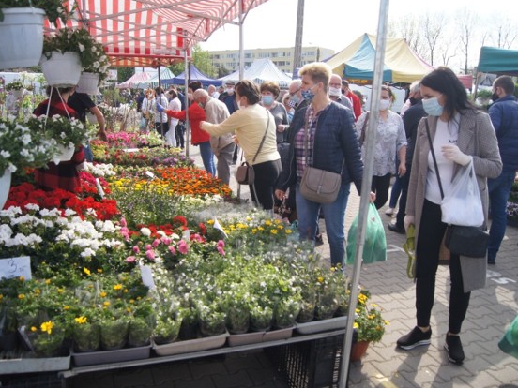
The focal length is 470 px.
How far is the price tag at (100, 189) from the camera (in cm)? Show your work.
Opposite edges: (95, 178), (103, 197)
Physical size ≈ 21.1 cm
Size in the image = √((103 - 95)² + (197 - 178)²) = 21 px
Distance = focal length × physical size / size in the image = 470 × 21.1 / 21 = 472.2 cm
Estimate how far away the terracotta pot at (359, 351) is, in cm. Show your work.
Opposite edges: (362, 341), (354, 361)
Physical size ≈ 15.4 cm
Size in the image = √((362 - 354)² + (361 - 341)²) = 22 px
Distance = focal length × physical size / size in the image = 470 × 15.4 / 22 = 329.0 cm
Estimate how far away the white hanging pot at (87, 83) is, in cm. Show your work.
Opposite edges: (76, 88), (98, 88)
Physical size ≈ 22.8 cm
Size in the image = 98 - 76 = 22 px
Distance = focal length × physical size / size in the image = 470 × 22.8 / 22 = 487.1 cm
